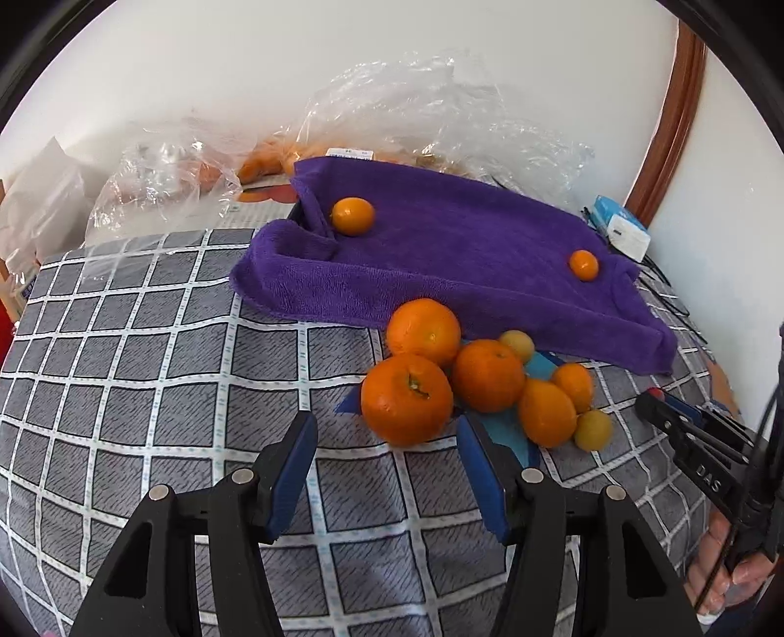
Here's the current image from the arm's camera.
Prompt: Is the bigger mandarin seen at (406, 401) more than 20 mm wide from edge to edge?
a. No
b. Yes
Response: b

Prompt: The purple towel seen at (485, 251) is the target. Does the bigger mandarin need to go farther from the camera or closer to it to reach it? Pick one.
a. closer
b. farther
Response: b

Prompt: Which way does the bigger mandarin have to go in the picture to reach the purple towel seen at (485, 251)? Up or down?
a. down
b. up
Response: b

